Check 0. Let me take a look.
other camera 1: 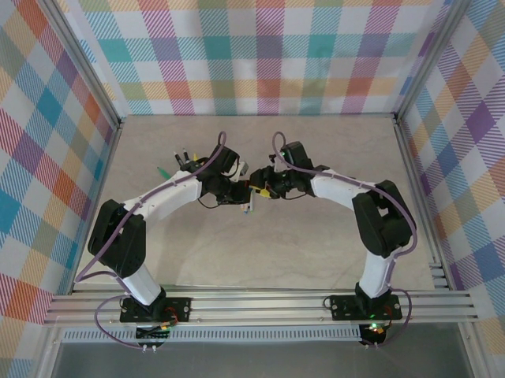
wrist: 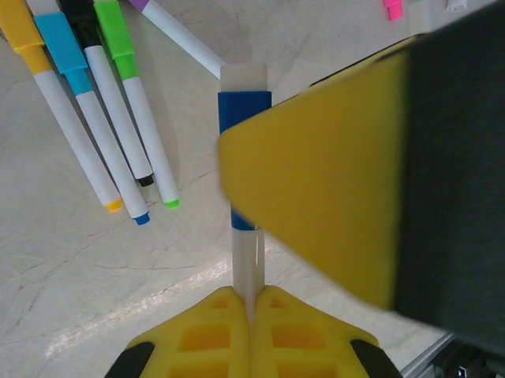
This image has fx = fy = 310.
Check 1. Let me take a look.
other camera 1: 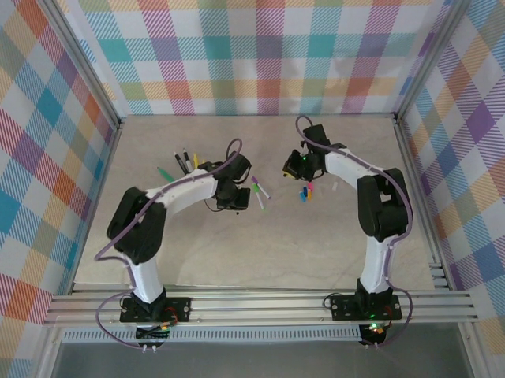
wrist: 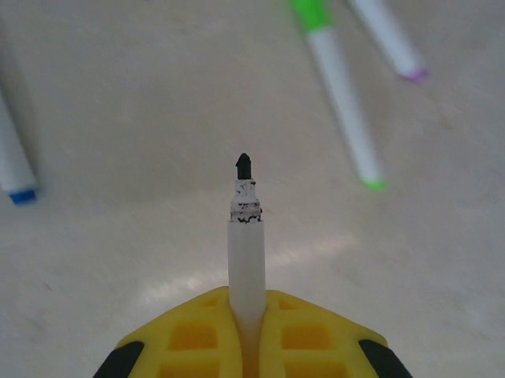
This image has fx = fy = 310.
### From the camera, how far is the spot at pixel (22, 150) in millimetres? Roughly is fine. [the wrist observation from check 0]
146 millimeters.

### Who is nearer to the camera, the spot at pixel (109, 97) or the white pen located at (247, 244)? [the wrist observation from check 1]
The white pen located at (247, 244).

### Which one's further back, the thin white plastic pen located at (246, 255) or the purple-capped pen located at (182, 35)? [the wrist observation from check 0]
The purple-capped pen.

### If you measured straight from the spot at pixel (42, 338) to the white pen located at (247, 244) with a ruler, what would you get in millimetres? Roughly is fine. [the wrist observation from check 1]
112 millimeters.

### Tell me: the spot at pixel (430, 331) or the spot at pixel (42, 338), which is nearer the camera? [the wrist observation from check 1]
The spot at pixel (42, 338).

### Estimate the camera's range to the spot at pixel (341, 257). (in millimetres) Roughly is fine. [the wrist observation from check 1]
154 millimeters.

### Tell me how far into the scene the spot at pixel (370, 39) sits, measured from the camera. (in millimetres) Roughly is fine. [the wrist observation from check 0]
240 millimeters.

